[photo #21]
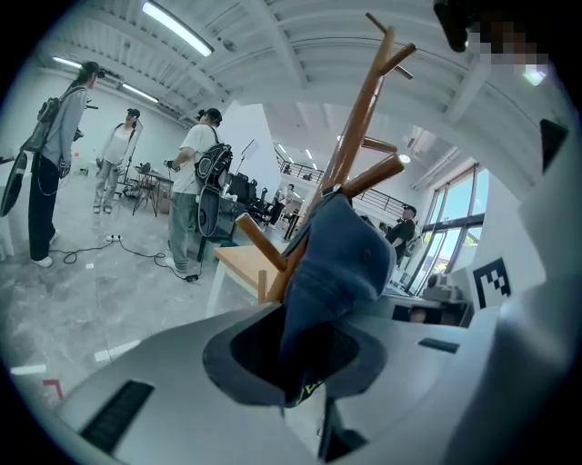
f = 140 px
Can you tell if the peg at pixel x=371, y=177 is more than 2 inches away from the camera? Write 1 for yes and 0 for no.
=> 1
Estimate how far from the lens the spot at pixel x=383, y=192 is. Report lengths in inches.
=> about 229.4 inches
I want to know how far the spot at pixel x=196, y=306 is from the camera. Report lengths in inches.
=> about 40.0 inches
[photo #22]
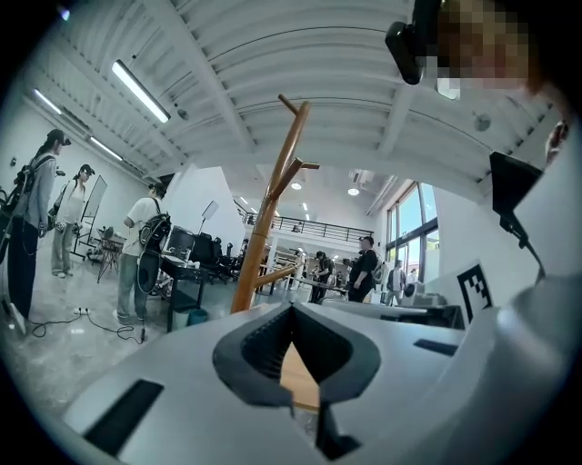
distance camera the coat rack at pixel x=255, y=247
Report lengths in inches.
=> about 9.7 inches
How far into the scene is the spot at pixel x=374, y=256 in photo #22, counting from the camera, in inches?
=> about 79.6 inches
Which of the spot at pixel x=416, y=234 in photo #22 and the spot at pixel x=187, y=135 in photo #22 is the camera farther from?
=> the spot at pixel x=416, y=234 in photo #22
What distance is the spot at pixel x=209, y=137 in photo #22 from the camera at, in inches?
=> about 77.2 inches
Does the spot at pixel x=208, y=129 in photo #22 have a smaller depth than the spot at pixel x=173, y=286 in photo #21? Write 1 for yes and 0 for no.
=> 0
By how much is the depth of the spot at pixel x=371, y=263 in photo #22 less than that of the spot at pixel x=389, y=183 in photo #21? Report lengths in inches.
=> 139.5 inches
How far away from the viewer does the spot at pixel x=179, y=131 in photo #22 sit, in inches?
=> about 70.8 inches
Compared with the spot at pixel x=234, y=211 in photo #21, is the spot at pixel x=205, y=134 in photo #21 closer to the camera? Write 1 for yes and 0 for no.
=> 1
